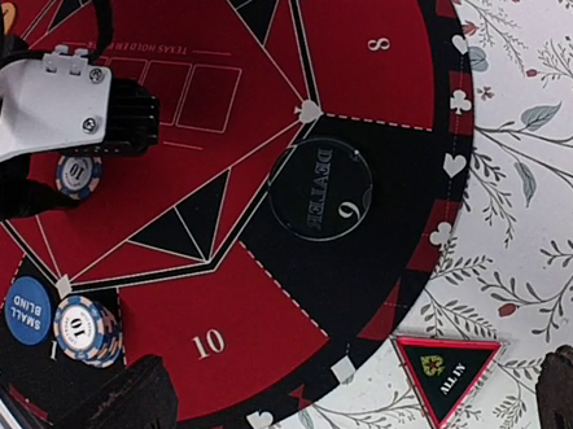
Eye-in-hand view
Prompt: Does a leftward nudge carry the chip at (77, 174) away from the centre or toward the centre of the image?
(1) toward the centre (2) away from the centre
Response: 2

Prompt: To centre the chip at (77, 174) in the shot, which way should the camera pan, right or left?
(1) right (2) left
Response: 2

